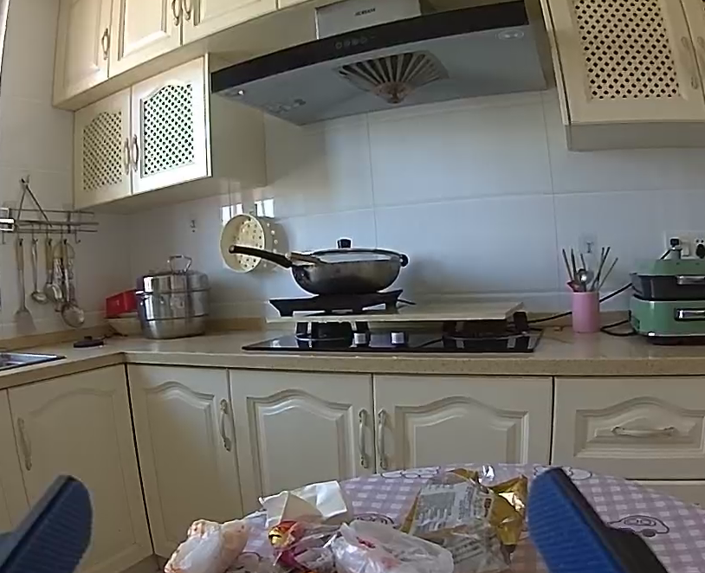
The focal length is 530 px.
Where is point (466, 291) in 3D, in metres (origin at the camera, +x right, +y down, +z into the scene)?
(0.358, 0.012, 1.654)

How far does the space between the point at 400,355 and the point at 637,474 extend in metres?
0.588

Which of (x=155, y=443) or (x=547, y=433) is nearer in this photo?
(x=547, y=433)

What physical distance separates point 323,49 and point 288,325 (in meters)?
0.979

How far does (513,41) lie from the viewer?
1168mm

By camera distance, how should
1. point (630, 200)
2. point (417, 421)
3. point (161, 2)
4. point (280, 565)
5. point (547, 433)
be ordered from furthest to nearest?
point (161, 2)
point (630, 200)
point (417, 421)
point (547, 433)
point (280, 565)

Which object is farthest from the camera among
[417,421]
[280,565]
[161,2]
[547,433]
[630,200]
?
[161,2]

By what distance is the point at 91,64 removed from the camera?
1.754m

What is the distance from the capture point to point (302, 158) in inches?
74.31

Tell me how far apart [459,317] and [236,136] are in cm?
105.0

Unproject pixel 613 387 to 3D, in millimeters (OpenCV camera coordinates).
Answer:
(526, 191, 966)

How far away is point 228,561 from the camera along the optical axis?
40.5 cm

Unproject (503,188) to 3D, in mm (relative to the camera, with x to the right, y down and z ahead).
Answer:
(470, -307, 1595)

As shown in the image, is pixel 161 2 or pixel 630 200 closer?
pixel 630 200

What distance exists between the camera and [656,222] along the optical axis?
55.01 inches

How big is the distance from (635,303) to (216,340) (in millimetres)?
1260

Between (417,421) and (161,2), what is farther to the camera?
(161,2)

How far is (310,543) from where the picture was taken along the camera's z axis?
16.47 inches

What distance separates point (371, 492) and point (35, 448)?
1.037m

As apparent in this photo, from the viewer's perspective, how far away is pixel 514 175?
158.0cm

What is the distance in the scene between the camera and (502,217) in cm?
160.1

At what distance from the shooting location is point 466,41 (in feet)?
3.898

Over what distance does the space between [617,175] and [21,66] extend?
2.192m
